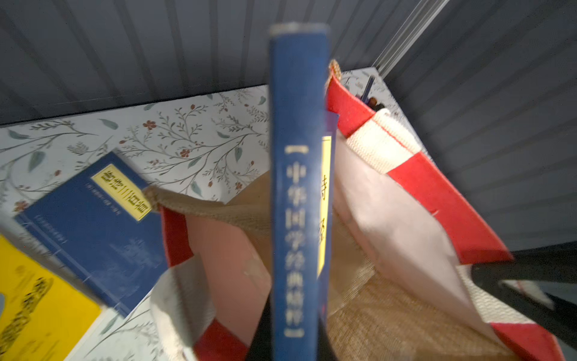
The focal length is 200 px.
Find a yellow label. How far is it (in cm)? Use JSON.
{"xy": [109, 178], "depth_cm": 30.1}
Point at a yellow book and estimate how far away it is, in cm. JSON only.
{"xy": [53, 328], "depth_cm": 22.7}
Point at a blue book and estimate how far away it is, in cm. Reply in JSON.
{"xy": [95, 223], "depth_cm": 27.9}
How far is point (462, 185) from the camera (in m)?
0.52
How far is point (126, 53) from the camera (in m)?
0.30
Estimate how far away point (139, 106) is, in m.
0.36
